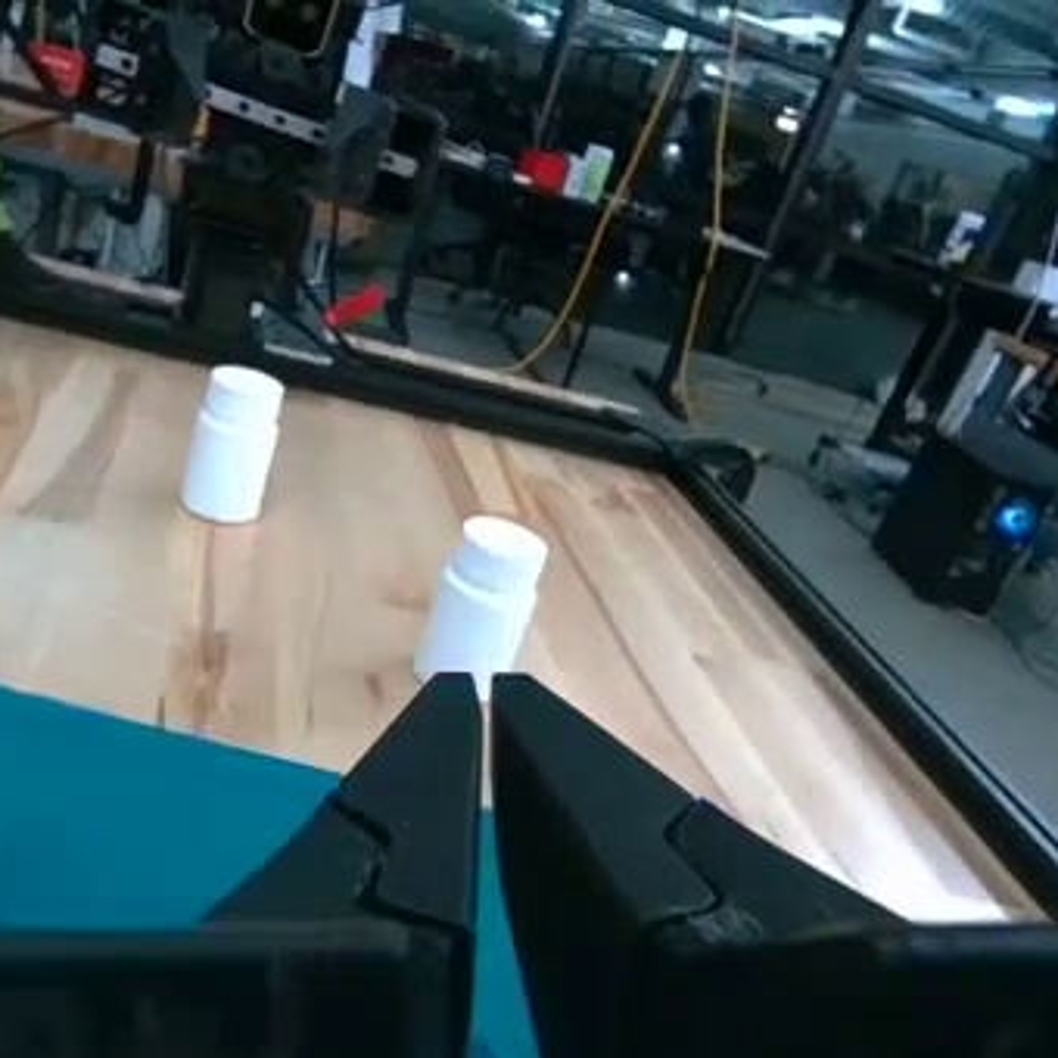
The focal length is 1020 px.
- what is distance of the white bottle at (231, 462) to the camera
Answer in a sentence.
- The z-distance from the camera to the white bottle at (231, 462) is 0.494 meters.
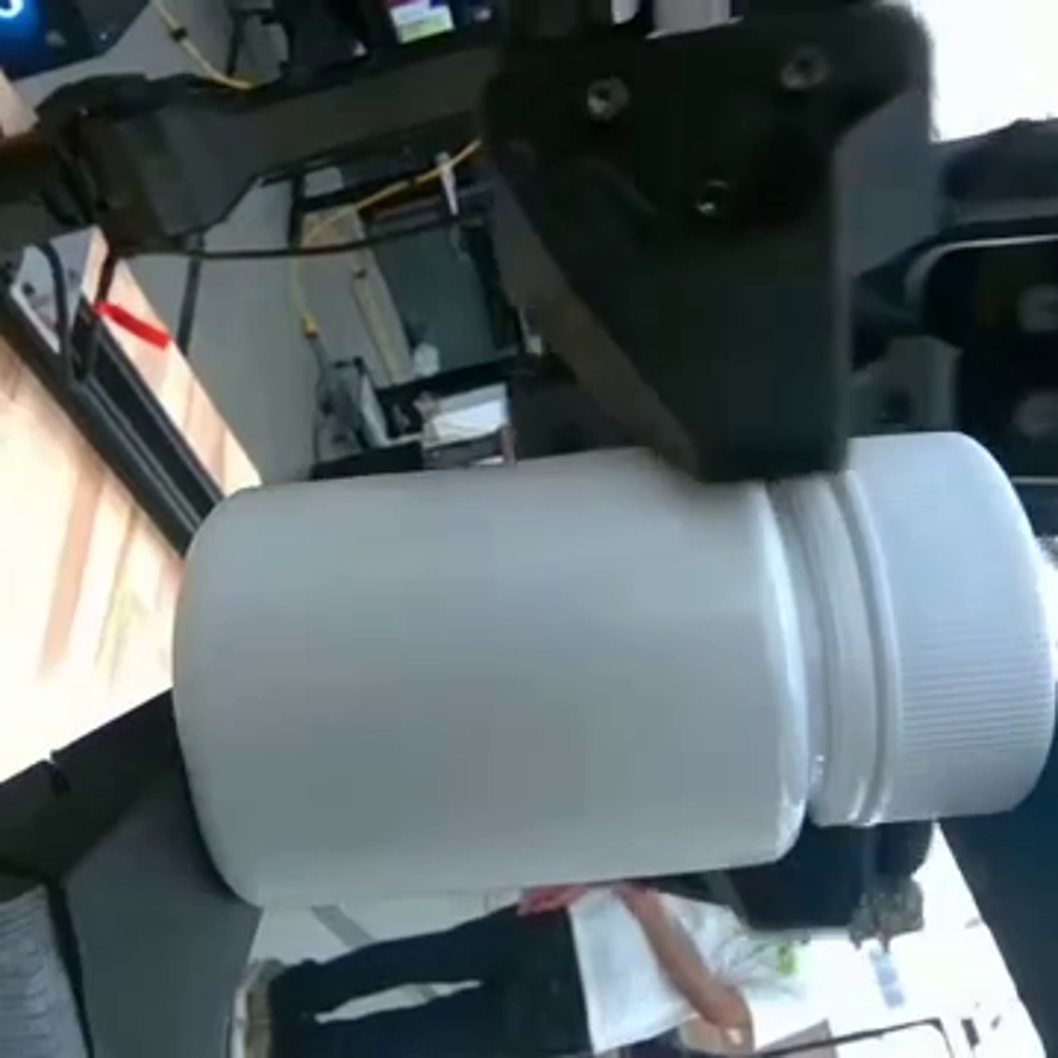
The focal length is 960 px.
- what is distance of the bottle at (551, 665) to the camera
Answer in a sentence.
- The z-distance from the camera to the bottle at (551, 665) is 0.074 meters.
